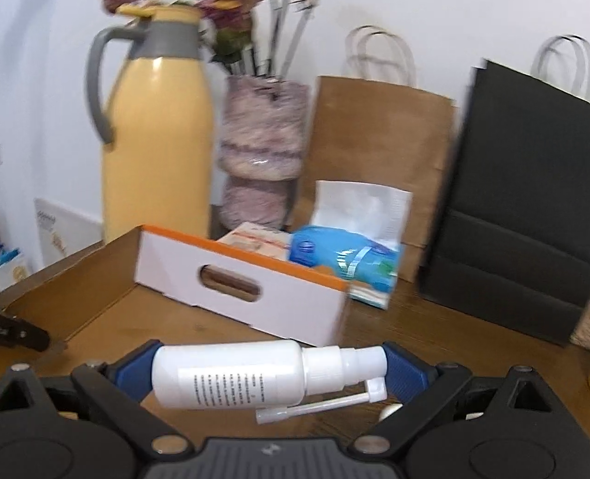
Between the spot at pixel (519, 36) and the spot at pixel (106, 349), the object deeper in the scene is the spot at pixel (519, 36).
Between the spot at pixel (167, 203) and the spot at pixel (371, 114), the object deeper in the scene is the spot at pixel (371, 114).
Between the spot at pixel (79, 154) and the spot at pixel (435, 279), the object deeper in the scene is the spot at pixel (79, 154).
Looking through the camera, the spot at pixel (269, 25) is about 44.8 centimetres away.
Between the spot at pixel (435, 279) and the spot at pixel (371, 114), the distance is 24.0 centimetres.
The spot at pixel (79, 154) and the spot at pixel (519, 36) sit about 104.4 centimetres from each other.
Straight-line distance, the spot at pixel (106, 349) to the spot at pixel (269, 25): 48.0 centimetres.
